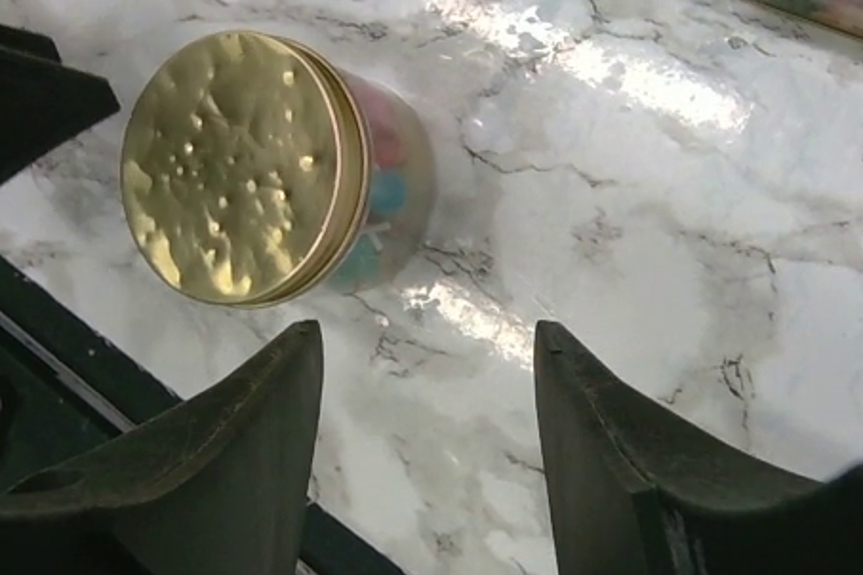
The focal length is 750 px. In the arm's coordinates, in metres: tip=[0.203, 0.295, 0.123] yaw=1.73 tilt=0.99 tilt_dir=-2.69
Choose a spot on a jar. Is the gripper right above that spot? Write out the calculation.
Jar: pixel (280, 172)
Going straight down, the gripper lands at: (569, 318)
Error right in the image ~ -0.065 m
Error up in the image ~ 0.044 m
Image right, in the arm's axes = (cos(yaw), sin(yaw)) = (cos(1.73), sin(1.73)) = (-0.159, 0.987)
Image up, in the arm's axes = (-sin(yaw), cos(yaw)) = (-0.987, -0.159)
Move = error right * image right + error up * image up = -0.065 * (-0.159, 0.987) + 0.044 * (-0.987, -0.159) = (-0.033, -0.071) m
New position = tip + move = (0.203, 0.295) + (-0.033, -0.071) = (0.170, 0.224) m
Distance to move = sqrt((-0.033)**2 + (-0.071)**2) = 0.078 m
Lined up (within 0.02 m)? 0.078 >= 0.02, so no
